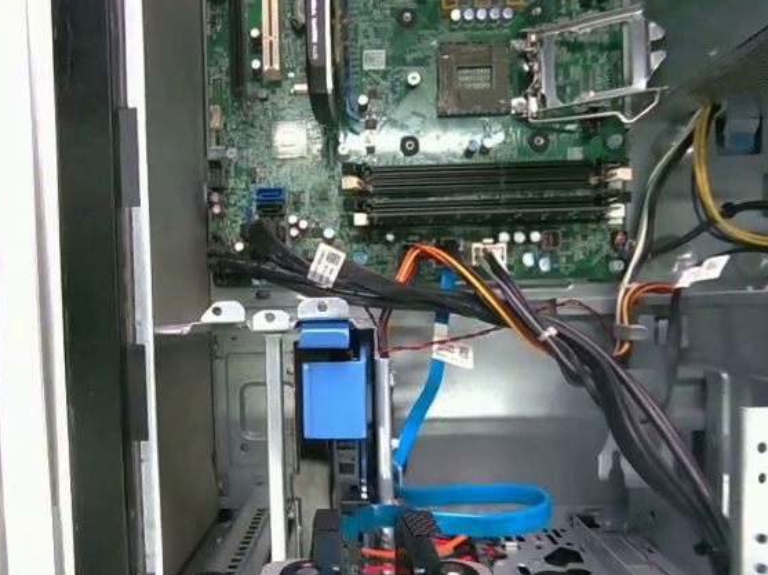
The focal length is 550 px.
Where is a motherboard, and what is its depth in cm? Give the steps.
Location: (371, 131)
Opposite edges: (208, 135), (625, 135)
Size in pixels = 625 - 208 = 417 px
Real size ≈ 24.4 cm
Distance = focal length * real size / size in pixels = 550 * 24.4 / 417 = 32.2 cm
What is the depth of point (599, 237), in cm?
31.9
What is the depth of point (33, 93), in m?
0.351
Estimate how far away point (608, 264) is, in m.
0.319
